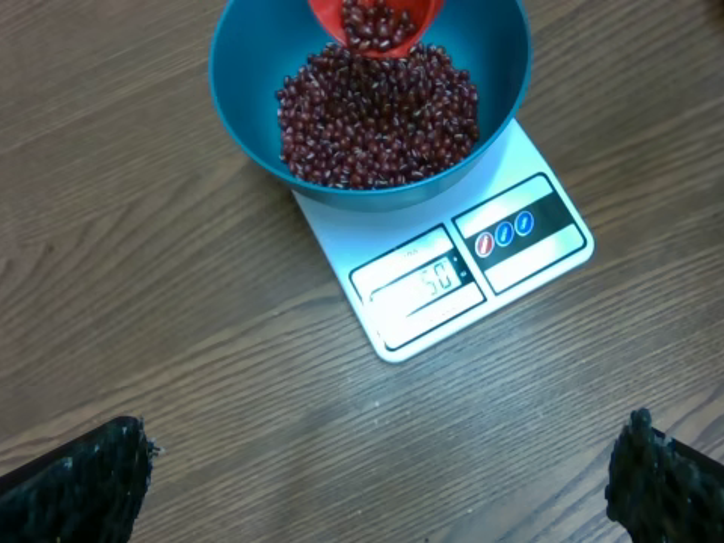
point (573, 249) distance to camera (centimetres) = 29.7
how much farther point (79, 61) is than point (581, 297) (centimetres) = 10.5
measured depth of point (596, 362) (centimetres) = 29.0
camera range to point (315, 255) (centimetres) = 33.2
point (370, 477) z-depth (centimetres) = 28.8
